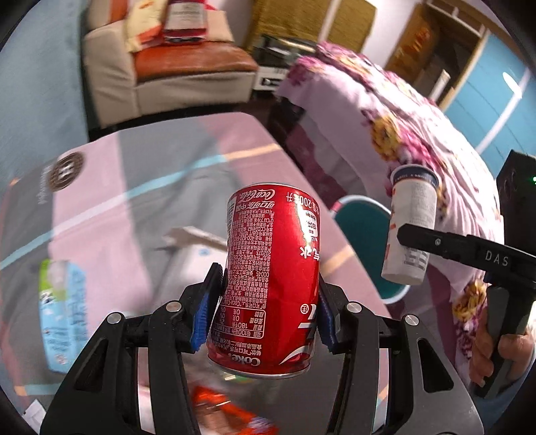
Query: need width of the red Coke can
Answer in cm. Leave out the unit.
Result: 4.2
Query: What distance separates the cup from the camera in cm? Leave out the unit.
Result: 15.1
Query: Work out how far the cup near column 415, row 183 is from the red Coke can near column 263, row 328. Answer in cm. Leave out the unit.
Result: 17.8
